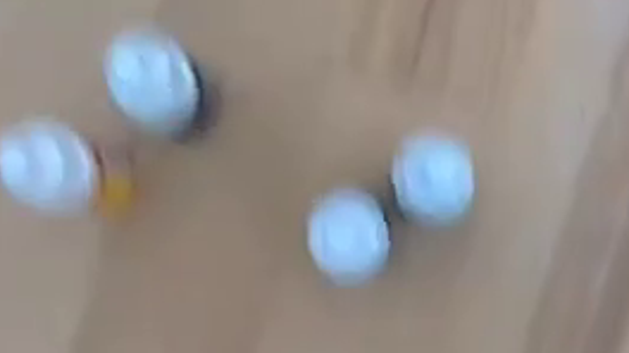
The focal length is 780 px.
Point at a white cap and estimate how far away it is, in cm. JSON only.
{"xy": [346, 230], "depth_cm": 15.8}
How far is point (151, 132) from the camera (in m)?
0.199
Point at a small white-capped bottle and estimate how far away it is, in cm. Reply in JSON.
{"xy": [432, 165], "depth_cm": 15.7}
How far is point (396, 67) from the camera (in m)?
0.197
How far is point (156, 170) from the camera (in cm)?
20.0
